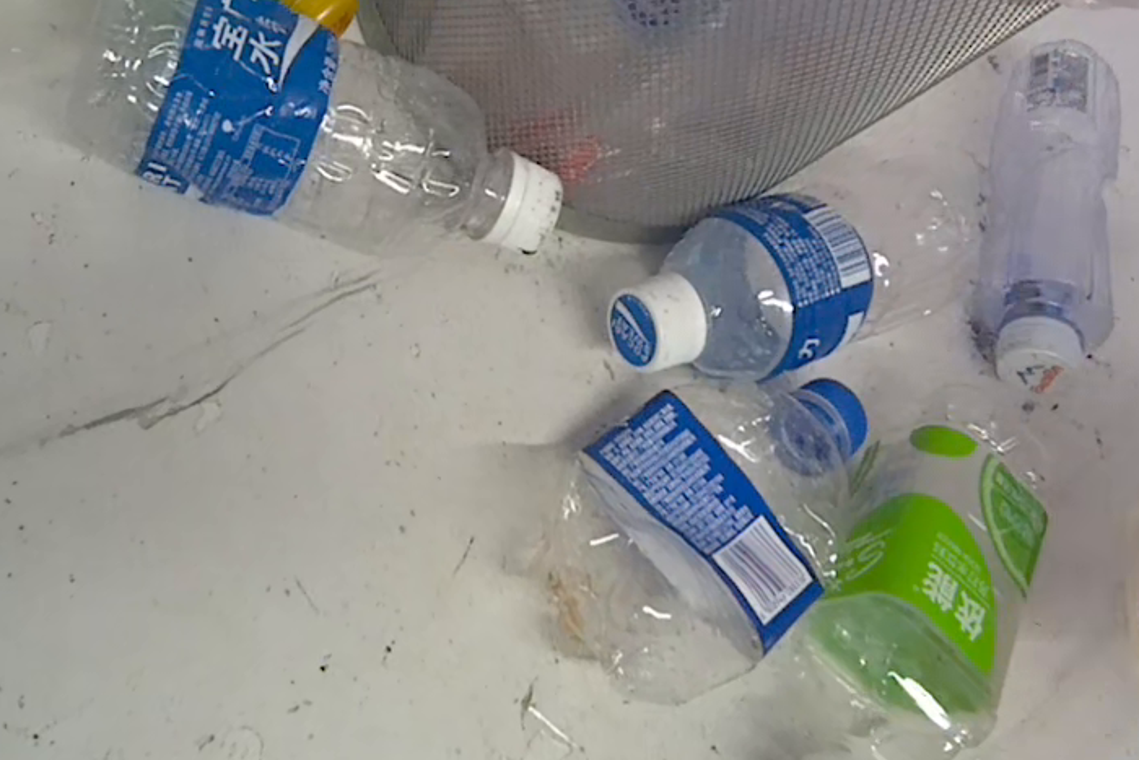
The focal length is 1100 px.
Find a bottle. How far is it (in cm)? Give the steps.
Pixel: (253, 113)
Edge pixels: (90, 46), (556, 216)
Size in pixels = sqrt((556 - 90)^2 + (216 - 46)^2) = 496 px
Physical size: about 16.0 cm
Distance = focal length * physical size / size in pixels = 1100 * 16.0 / 496 = 35.5 cm
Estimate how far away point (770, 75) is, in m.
0.336
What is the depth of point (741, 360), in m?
0.394
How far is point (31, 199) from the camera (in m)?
0.355
